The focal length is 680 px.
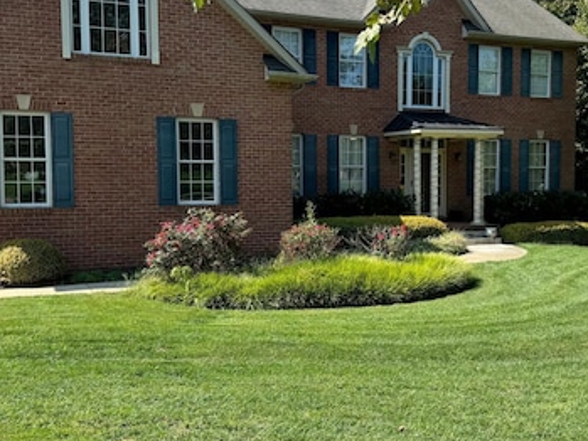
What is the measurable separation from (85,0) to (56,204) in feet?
13.0

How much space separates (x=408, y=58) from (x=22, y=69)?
1151cm

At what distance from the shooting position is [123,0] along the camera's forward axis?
45.5 ft

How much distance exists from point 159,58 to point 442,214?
10607 millimetres

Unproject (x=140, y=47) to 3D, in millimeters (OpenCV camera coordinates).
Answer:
(-3035, -3456, 13989)

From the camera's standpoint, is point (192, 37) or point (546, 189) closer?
point (192, 37)

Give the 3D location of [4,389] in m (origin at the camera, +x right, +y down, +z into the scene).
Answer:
(-2.49, 1.46, 6.21)

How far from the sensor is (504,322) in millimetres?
9073

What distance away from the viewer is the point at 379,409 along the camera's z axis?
18.8 ft

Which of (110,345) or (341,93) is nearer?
(110,345)

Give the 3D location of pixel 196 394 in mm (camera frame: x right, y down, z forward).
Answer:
(-833, 1507, 6049)

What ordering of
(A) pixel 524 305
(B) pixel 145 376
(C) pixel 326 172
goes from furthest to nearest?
(C) pixel 326 172, (A) pixel 524 305, (B) pixel 145 376

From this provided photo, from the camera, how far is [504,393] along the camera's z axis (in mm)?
6228

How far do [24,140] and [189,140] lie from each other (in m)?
3.11

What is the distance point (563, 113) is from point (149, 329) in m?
18.3

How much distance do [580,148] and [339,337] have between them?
2046 cm

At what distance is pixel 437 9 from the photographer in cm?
2074

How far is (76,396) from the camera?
6.00 metres

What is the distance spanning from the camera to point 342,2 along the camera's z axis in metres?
20.4

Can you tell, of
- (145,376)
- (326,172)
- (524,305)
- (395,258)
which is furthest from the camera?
(326,172)

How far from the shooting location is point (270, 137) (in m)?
15.0

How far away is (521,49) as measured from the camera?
21740mm
